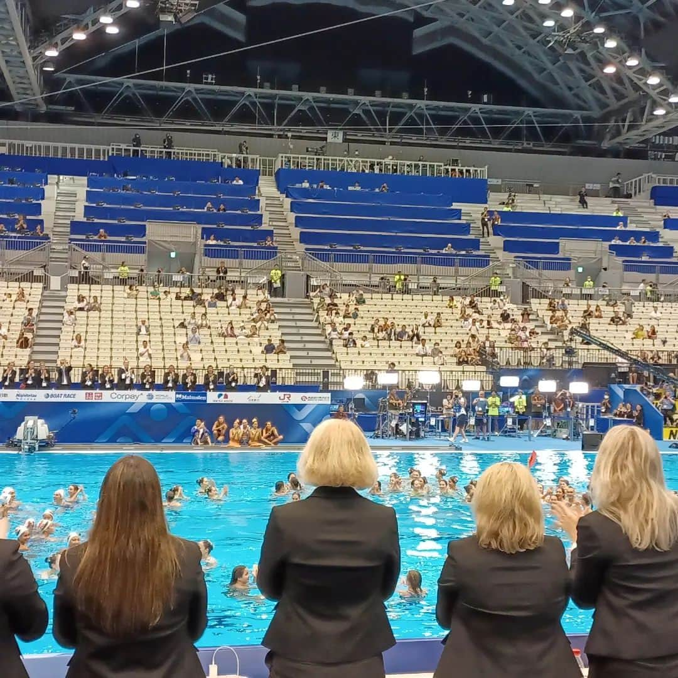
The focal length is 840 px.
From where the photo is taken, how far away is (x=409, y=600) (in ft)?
31.8

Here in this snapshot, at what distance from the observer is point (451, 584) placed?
321 cm

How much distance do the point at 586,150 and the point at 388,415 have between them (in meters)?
28.2

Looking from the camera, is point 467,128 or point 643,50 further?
point 467,128

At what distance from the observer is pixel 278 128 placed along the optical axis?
42.3 meters

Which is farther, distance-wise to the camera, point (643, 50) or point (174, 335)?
point (643, 50)

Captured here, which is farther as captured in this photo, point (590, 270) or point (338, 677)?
point (590, 270)

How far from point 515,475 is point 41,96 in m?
36.9

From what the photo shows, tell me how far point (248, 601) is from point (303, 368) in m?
15.4

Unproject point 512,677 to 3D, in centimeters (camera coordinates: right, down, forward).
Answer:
(66, 129, 319)

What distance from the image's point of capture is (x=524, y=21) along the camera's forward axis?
3791 cm

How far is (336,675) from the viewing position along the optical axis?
10.7 feet

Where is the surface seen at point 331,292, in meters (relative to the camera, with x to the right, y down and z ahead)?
(-0.28, -1.67, 30.17)

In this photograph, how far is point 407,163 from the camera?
138ft

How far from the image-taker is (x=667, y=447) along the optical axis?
75.8 ft

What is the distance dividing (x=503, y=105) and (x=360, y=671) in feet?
142

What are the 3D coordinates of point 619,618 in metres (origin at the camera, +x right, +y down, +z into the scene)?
(1.11, 1.11, 3.31)

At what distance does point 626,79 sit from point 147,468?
1578 inches

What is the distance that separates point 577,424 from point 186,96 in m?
26.3

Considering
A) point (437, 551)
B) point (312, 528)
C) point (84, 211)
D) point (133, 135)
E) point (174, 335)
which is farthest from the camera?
point (133, 135)

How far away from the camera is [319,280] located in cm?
3152

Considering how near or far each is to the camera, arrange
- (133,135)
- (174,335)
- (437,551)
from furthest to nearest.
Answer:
(133,135), (174,335), (437,551)

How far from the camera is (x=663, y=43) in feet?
115
